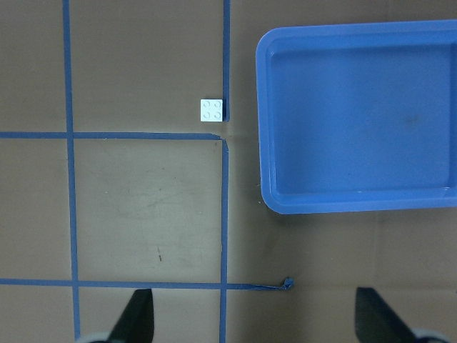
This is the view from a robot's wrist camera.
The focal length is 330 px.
- Quick one: lateral offset from the jaws to the blue tray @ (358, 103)? (Unit: centimeters)
- right by 18.1 cm
- For alignment with the blue tray, how much vertical motion in the tool frame does the gripper need? (Unit: centimeters)
- up by 12.5 cm
